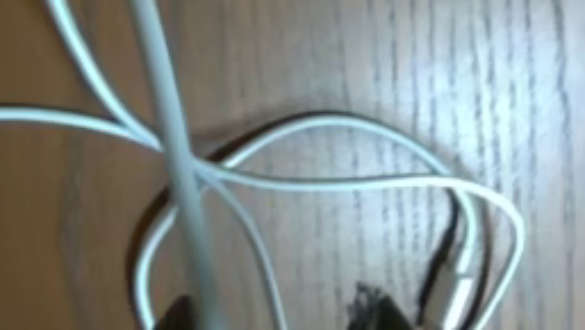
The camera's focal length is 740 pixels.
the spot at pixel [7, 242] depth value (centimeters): 18.6
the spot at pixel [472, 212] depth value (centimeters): 21.9
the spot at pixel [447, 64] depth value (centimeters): 20.0
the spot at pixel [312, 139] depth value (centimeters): 19.8
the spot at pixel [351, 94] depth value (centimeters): 19.6
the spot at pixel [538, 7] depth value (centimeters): 20.2
